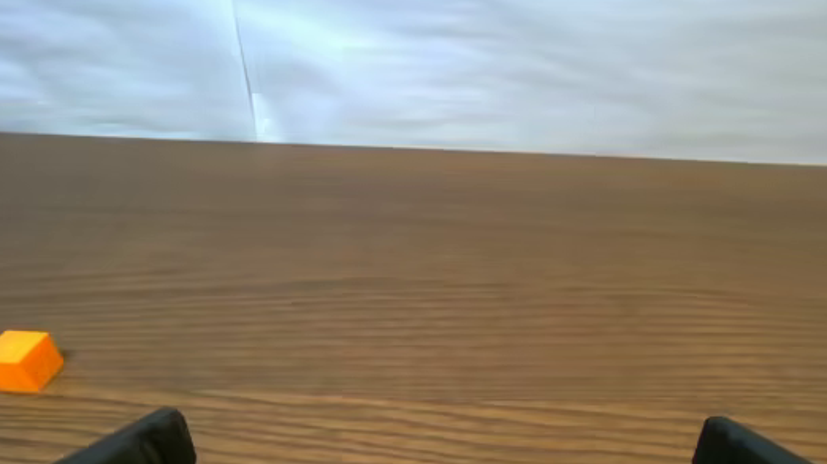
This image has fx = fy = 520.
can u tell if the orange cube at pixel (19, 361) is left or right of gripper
left
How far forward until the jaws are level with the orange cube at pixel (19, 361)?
0.16 m
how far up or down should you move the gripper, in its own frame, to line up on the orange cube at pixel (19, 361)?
0.11 m down
